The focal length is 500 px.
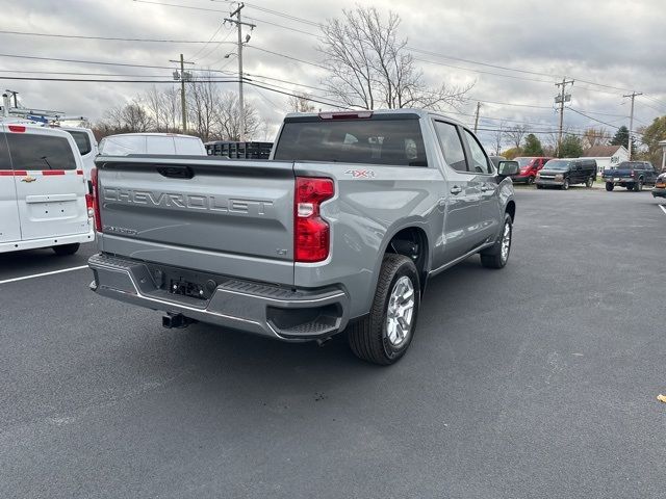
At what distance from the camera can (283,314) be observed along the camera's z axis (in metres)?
2.91

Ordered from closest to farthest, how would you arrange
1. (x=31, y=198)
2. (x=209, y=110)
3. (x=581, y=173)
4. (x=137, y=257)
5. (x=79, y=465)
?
(x=79, y=465)
(x=137, y=257)
(x=31, y=198)
(x=581, y=173)
(x=209, y=110)

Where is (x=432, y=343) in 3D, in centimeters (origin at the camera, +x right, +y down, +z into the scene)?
(89, 84, 445)

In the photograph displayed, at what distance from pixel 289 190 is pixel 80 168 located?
219 inches

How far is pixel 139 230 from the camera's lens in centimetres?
355

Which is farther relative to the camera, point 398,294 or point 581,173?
point 581,173

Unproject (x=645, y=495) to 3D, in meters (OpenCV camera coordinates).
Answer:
(1.54, 1.22, 2.46)

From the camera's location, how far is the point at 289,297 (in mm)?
2859

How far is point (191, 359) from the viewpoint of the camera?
4.03 metres

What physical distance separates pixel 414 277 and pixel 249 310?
1639 millimetres

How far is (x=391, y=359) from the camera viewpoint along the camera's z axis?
153 inches

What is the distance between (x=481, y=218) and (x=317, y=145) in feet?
7.18

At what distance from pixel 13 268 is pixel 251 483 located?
6.17 m

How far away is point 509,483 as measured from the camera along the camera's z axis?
101 inches

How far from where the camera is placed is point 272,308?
9.42 feet

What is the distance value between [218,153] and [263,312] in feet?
38.6

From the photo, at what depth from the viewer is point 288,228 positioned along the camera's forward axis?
2.85m

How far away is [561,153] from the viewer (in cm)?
5972

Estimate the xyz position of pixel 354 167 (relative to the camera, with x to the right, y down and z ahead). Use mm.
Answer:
(135, -517, 3156)

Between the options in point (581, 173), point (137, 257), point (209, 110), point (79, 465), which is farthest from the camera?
point (209, 110)

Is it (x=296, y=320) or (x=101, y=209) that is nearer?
(x=296, y=320)

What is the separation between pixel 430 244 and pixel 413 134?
1.07 meters

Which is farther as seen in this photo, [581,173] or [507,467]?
[581,173]
